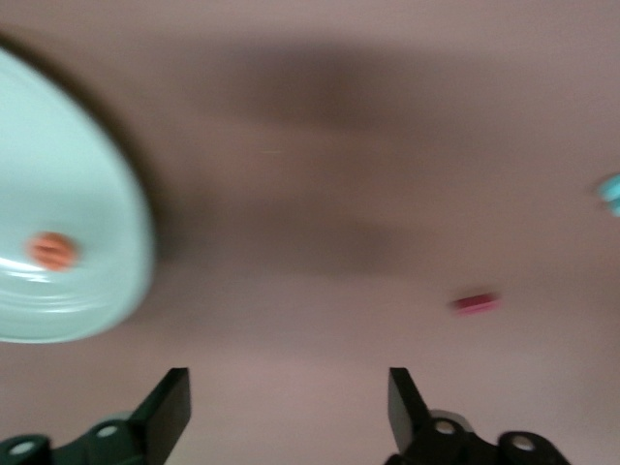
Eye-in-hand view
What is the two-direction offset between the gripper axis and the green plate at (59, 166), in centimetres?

left 13.0 cm, up 9.7 cm

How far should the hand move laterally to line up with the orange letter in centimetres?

left 15.5 cm

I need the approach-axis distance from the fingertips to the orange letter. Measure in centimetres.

7.4 cm

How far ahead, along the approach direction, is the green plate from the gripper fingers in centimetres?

5.0 cm

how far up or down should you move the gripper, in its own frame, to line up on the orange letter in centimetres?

up 4.7 cm

